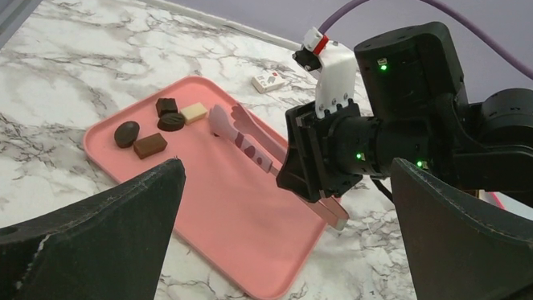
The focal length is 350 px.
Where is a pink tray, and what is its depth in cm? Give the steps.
Pixel: (243, 223)
Endpoints: (134, 104), (308, 256)
Size in the image = sqrt((308 - 134)^2 + (256 - 104)^2) = 231 px
Physical size: about 31.0 cm
Depth = focal length * physical size / size in the image = 350 * 31.0 / 231 = 47.0 cm
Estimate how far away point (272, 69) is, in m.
0.679
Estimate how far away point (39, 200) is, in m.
0.356
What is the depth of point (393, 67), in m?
0.259
